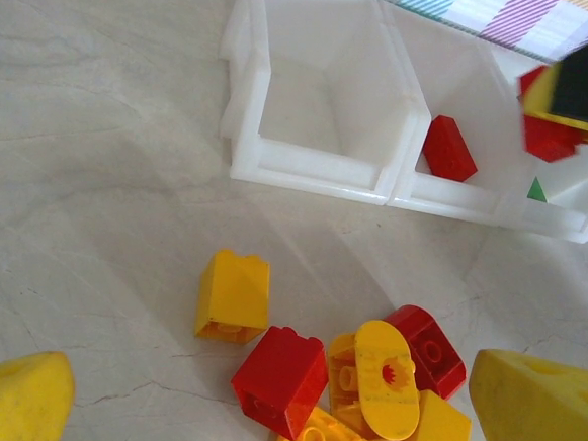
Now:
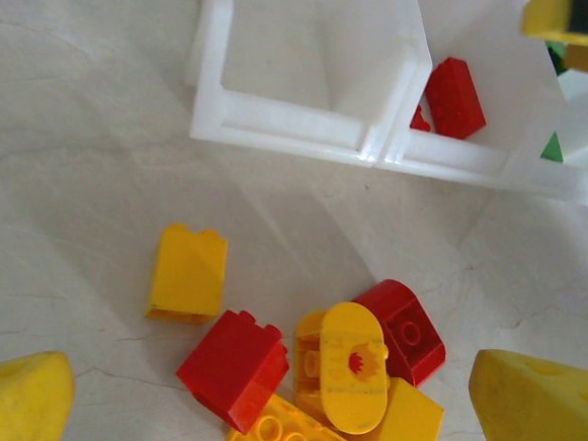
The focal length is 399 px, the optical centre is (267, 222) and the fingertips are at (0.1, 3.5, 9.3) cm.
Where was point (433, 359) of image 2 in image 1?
[455, 376]
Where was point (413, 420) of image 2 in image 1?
[444, 429]
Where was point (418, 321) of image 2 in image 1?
[438, 340]
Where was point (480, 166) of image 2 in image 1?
[477, 205]
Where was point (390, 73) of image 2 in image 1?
[396, 124]
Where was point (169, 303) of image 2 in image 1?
[224, 317]
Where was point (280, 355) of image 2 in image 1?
[323, 365]
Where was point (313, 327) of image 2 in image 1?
[346, 345]
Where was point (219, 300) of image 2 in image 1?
[266, 316]
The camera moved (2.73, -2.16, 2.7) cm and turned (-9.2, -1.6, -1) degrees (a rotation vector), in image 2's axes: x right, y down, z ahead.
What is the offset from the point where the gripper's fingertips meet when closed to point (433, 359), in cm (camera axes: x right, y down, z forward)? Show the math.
Same point in image 1: (455, 376)
Lens distortion: small
Corrected for the turn = (455, 376) rotated by (9.2, 1.6, 1) degrees = (457, 311)
Shift in y = 311 - 359 = -48 px
Pixels from centre = 311 - 222 = 89 px
Depth = (focal length · move down - pixels from centre · move ahead) / shift = (399 · (-2.16) - 89 · 2.7) / (-48) = (-861.84 - 240.3) / (-48) = -1102.14 / (-48) = 23.0 cm
Right of the camera = (x - centre x) · depth / focal length = (433 - 267) · 23.0 / 399 = 9.6 cm
Down from the camera = (y - centre y) · depth / focal length = (359 - 222) · 23.0 / 399 = 7.9 cm
Offset = (right, down, depth) - fingertips = (9.6, 7.9, 23.0) - (0.1, 3.5, 9.3) = (9.5, 4.4, 13.7) cm
Would the fingertips close on that exact spot? no
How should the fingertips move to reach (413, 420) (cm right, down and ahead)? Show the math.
Same point in image 1: (444, 429)
Lens distortion: small
Corrected for the turn = (444, 429) rotated by (9.2, 1.6, 1) degrees = (442, 358)
Shift in y = 358 - 420 = -62 px
Pixels from centre = 358 - 222 = 136 px
Depth = (focal length · move down - pixels from centre · move ahead) / shift = (399 · (-2.16) - 136 · 2.7) / (-62) = (-861.84 - 367.2) / (-62) = -1229.04 / (-62) = 19.8 cm
Right of the camera = (x - centre x) · depth / focal length = (413 - 267) · 19.8 / 399 = 7.2 cm
Down from the camera = (y - centre y) · depth / focal length = (420 - 222) · 19.8 / 399 = 9.8 cm
Offset = (right, down, depth) - fingertips = (7.2, 9.8, 19.8) - (0.1, 3.5, 9.3) = (7.1, 6.3, 10.5) cm
Would the fingertips close on that exact spot? no
